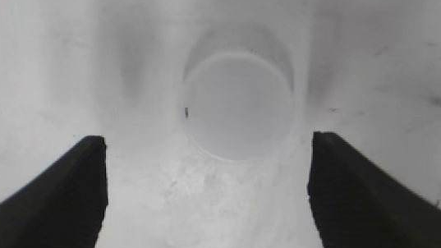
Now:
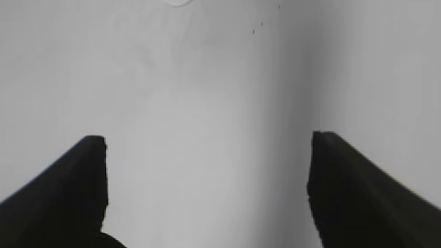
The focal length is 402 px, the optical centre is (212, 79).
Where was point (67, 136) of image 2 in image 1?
out of view
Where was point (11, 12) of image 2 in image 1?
out of view
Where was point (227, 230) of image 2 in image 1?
out of view
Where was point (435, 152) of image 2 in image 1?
out of view
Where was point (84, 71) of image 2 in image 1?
out of view
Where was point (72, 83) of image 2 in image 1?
out of view
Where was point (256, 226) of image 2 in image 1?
out of view
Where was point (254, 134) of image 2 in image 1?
out of view
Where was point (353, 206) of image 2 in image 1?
on the gripper
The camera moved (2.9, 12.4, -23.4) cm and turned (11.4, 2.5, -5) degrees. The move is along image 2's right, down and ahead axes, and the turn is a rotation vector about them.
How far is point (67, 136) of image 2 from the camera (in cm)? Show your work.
Match in image 1: out of view, so can't triangulate
Estimated depth ≈ 38.5 cm
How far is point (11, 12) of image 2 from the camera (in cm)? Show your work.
Match in image 1: out of view, so can't triangulate
Estimated depth ≈ 38.3 cm
